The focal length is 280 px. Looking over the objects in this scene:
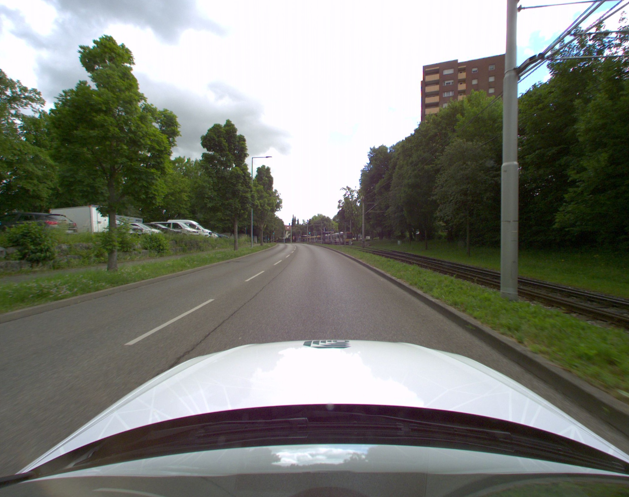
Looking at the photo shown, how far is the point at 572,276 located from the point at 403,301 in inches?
390

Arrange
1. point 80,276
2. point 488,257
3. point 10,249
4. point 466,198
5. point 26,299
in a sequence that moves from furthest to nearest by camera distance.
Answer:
point 466,198, point 488,257, point 10,249, point 80,276, point 26,299

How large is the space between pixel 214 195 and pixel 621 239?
26543 mm

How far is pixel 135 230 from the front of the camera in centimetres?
1694

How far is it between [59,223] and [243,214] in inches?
481

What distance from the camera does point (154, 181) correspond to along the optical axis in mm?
9710

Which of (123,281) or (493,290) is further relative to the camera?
(123,281)

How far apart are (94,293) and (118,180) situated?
4.90 m

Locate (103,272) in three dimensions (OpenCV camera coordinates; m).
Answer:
(-6.71, 0.75, 9.22)

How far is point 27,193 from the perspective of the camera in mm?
28236

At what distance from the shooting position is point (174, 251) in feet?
69.6

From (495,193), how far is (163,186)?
82.9ft

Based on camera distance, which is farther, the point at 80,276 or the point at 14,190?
the point at 14,190

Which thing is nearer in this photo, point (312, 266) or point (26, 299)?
point (26, 299)

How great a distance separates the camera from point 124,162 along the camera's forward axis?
345 inches

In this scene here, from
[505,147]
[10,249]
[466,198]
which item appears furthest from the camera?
[466,198]

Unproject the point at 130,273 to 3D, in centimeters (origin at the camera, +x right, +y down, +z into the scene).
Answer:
(-646, 86, 1015)

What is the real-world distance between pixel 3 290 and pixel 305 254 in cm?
1873

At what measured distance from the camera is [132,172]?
9.41 meters

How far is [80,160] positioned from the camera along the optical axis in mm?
8623

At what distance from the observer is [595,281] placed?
32.6 ft

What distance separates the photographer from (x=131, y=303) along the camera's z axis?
6902 millimetres

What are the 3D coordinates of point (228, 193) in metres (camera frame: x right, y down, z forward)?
(-6.80, -4.39, 22.45)
